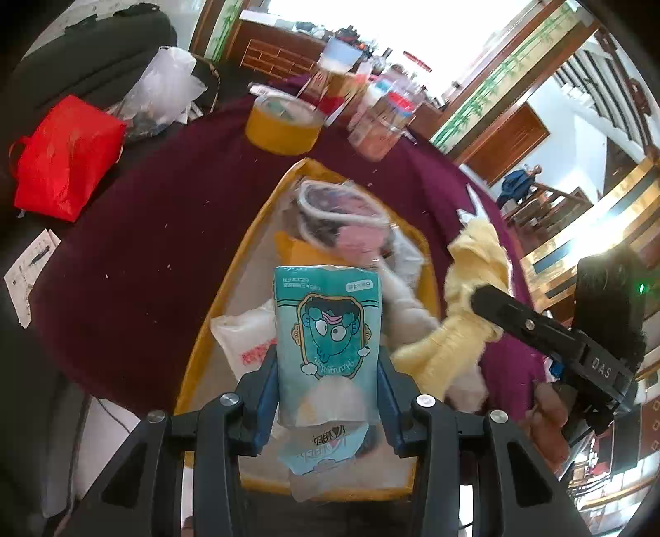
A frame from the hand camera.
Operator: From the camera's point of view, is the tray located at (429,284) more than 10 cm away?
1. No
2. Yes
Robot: 2. Yes
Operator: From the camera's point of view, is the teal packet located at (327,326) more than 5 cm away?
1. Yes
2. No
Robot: 1. Yes
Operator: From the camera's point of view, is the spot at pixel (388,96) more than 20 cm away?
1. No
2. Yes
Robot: 2. Yes
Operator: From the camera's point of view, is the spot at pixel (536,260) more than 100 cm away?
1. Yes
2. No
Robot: 1. Yes
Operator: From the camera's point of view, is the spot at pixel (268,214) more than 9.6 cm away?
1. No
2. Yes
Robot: 2. Yes
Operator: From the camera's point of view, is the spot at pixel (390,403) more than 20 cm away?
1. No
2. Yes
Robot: 1. No
